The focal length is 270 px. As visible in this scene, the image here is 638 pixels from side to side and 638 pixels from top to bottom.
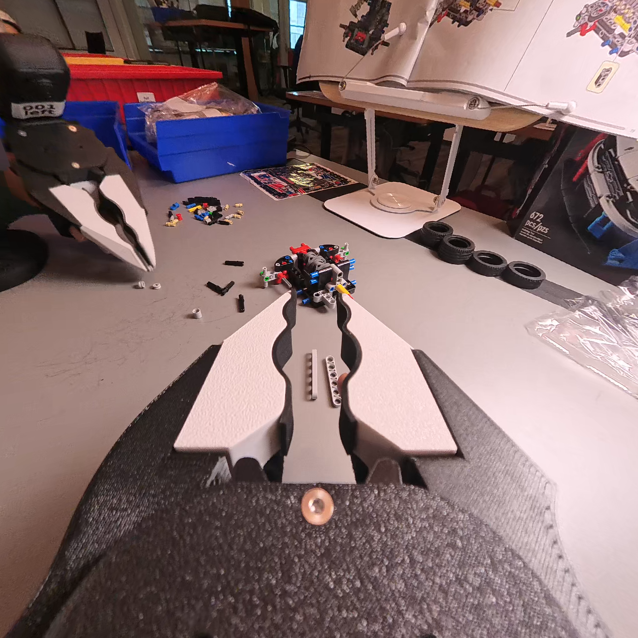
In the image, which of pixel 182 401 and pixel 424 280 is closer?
pixel 182 401

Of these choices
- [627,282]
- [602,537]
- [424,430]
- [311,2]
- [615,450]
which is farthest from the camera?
[311,2]

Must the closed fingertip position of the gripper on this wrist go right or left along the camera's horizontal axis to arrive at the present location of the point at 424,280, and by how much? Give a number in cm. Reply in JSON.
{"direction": "right", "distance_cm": 13.1}

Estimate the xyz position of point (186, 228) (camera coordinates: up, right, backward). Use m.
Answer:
(0.136, -0.199, -0.402)

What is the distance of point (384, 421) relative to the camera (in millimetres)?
69

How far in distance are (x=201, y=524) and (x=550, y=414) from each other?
0.264 meters

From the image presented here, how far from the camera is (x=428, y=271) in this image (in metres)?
0.347

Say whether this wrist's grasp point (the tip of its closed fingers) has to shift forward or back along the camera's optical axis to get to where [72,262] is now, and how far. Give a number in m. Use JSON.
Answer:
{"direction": "forward", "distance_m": 0.177}

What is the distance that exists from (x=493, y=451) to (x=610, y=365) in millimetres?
289

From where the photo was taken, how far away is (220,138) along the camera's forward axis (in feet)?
1.716

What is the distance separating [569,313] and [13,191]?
611mm

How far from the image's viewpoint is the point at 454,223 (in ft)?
1.488

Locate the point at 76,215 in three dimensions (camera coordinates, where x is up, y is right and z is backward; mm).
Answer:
(99, -234, -258)

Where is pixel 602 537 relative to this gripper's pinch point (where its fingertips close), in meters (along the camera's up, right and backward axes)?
(-0.142, 0.166, -0.004)

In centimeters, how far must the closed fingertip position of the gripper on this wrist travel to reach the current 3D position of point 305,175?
53.7

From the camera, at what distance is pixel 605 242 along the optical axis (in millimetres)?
335

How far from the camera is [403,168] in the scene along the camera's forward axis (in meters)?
2.381

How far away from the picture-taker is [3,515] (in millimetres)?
152

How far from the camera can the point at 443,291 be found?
1.041 feet

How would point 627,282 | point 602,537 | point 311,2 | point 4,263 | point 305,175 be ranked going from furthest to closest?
point 305,175
point 311,2
point 627,282
point 4,263
point 602,537

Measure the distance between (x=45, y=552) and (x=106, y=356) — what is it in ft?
0.440

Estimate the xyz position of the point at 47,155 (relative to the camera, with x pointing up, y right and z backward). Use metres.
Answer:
(0.154, -0.255, -0.252)

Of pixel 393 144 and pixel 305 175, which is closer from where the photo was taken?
pixel 305 175

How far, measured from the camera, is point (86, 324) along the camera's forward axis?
0.258 metres

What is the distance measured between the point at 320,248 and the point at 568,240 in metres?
0.343

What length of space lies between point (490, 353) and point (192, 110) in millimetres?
722

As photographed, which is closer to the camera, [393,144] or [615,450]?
[615,450]
